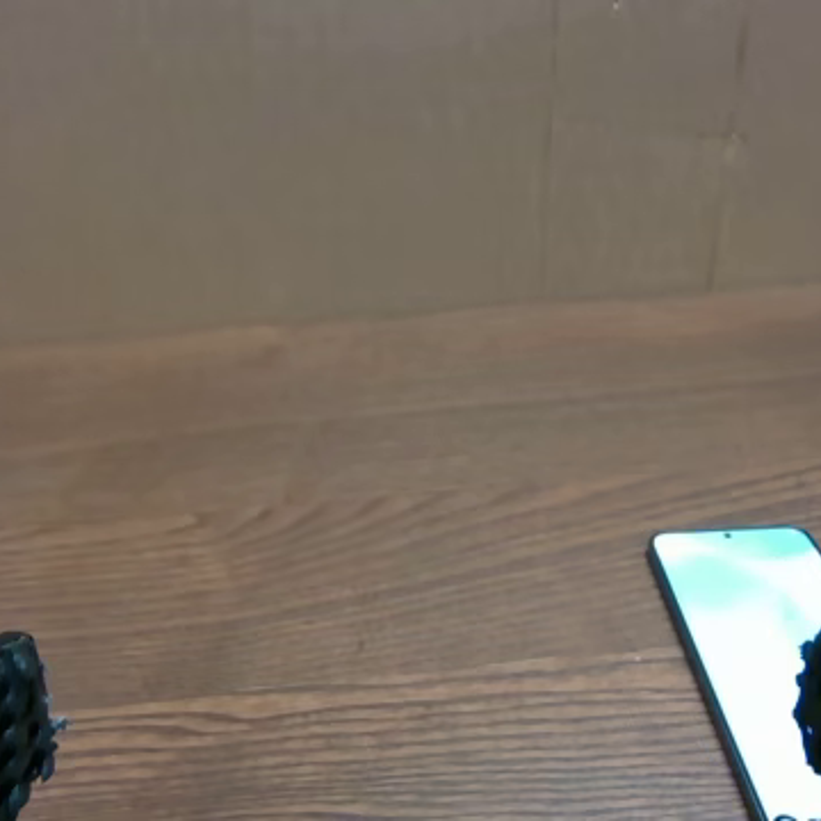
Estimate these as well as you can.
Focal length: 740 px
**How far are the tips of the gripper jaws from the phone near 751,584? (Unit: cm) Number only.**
27.4

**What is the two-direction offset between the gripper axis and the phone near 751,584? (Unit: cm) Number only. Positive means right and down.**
[15.1, 13.6]

